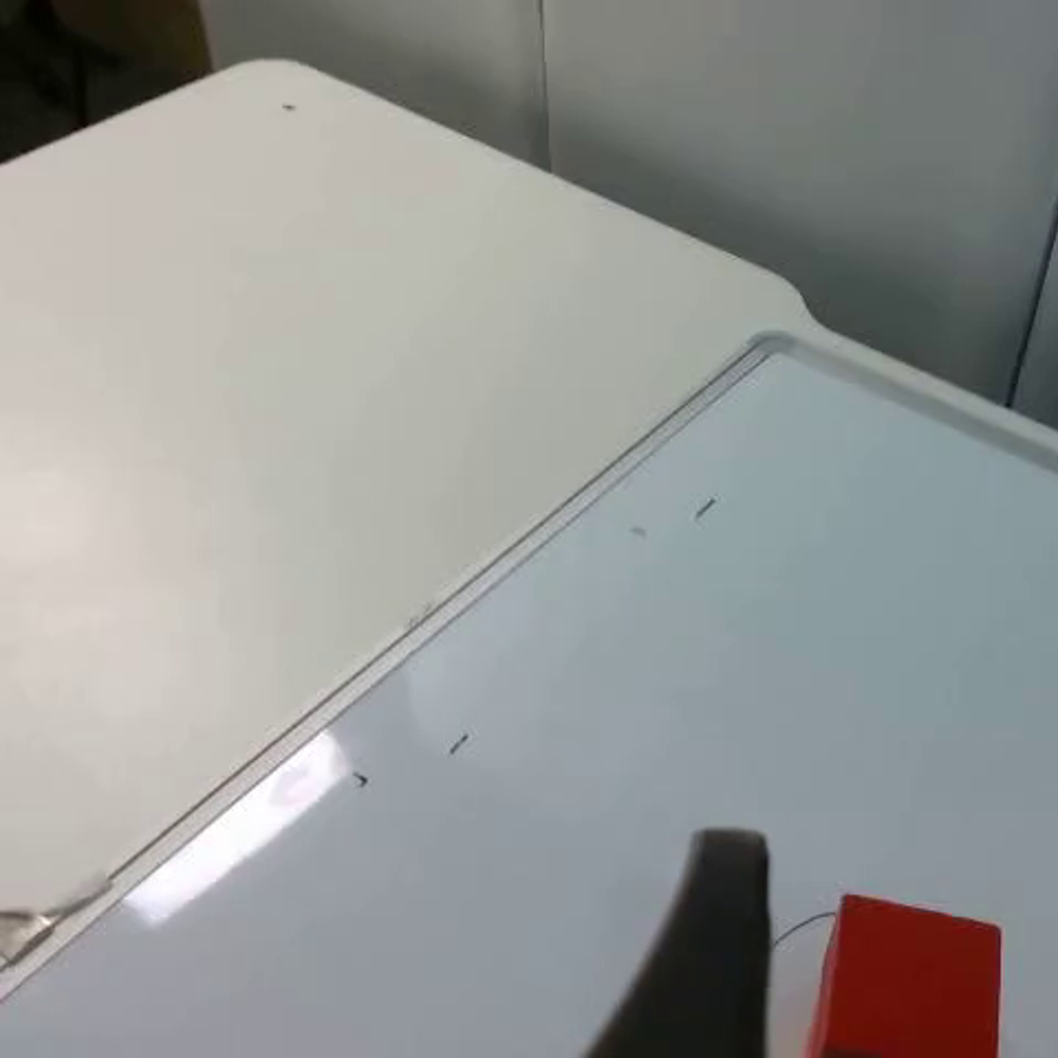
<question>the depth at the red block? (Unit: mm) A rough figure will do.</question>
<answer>400</answer>
